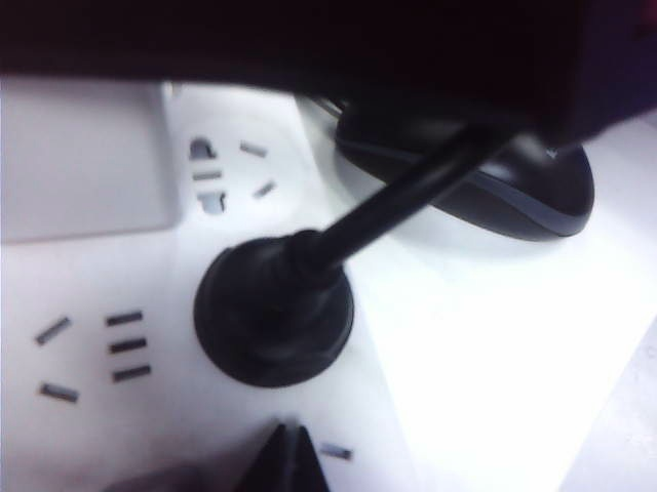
Query: What's the lateral misalignment of the mouse relative to the jaws?
A. right 75 mm
B. left 75 mm
Result: A
Query: Wrist camera view: which way, up or down, to aim the gripper at the mouse?
A. up
B. down
Result: A
Query: Going 200 mm along the direction the fingers point: short of the mouse still?
A. Yes
B. No
Result: B
